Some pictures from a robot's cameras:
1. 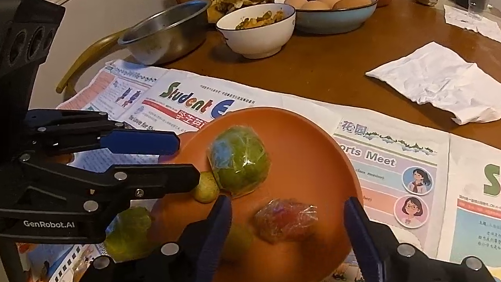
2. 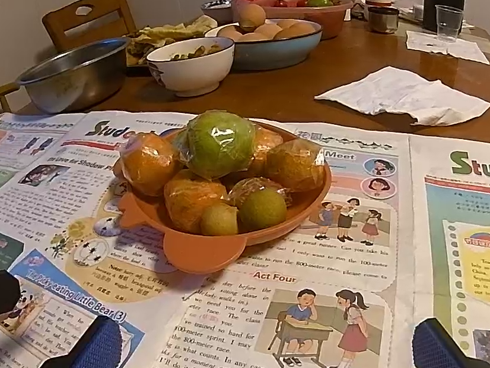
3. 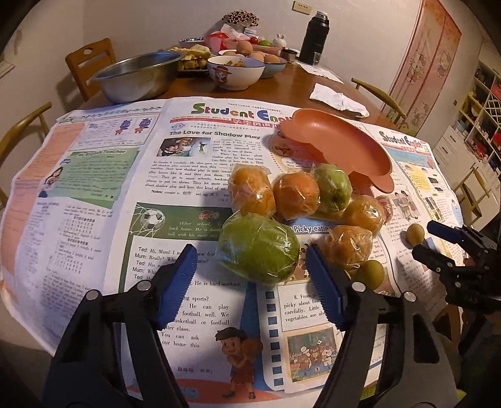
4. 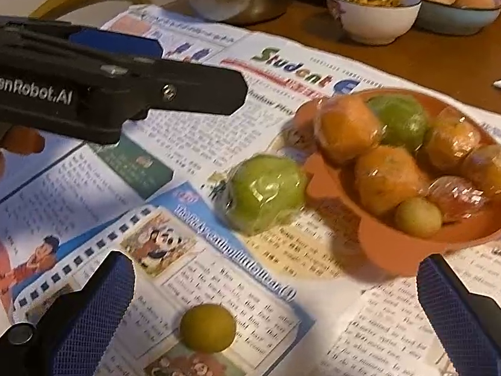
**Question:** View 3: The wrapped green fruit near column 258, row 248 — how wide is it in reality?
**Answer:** Roughly 5.1 centimetres.

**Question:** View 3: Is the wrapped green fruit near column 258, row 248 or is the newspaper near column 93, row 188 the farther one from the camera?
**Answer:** It would be the newspaper.

